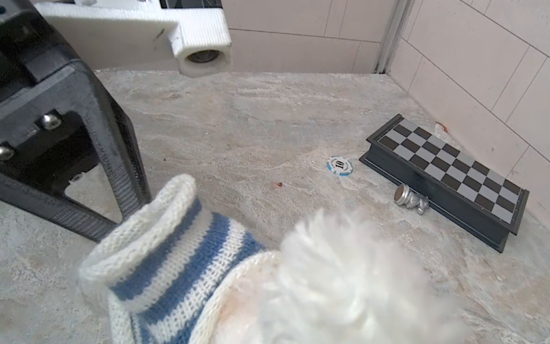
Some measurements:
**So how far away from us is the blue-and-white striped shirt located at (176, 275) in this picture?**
It's 14.5 cm away.

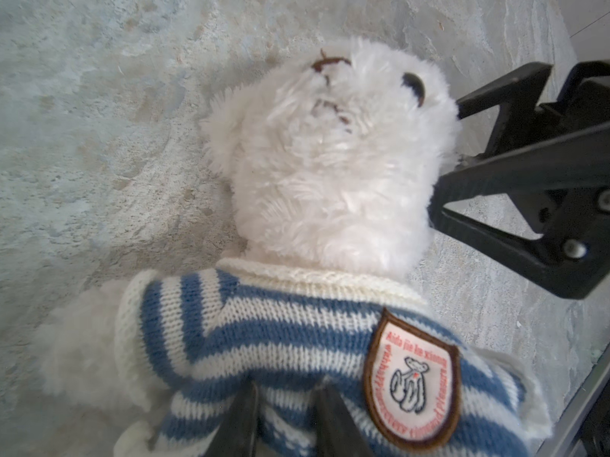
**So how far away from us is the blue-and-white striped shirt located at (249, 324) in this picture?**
It's 9.0 cm away.

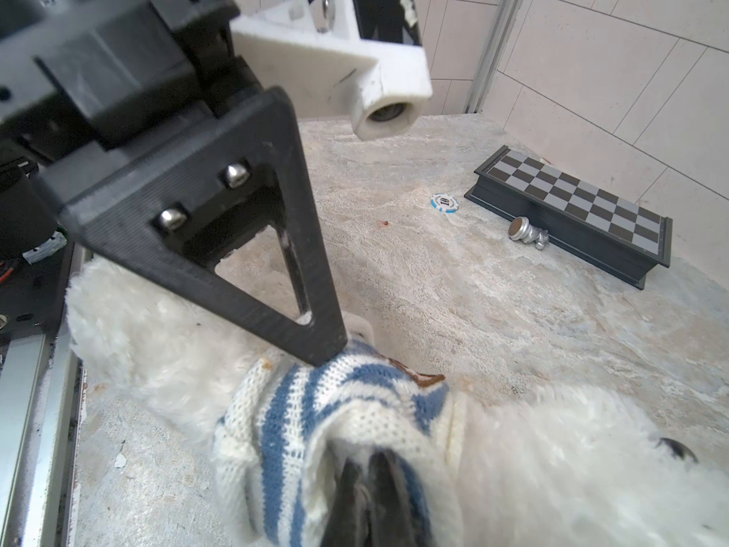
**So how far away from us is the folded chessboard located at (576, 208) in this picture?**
It's 42.0 cm away.

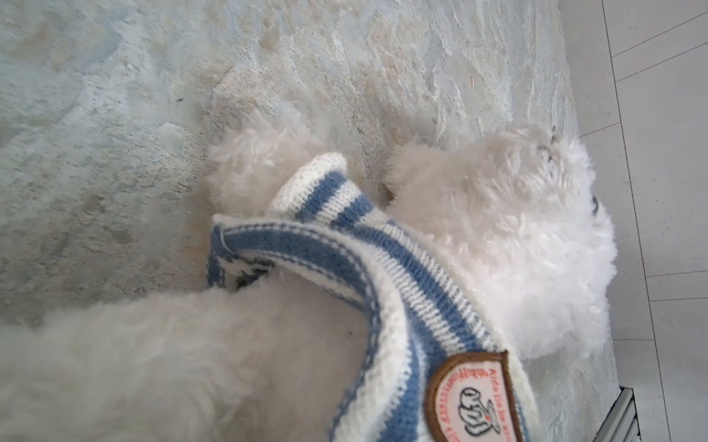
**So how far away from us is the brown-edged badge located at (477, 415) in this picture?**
It's 9.0 cm away.

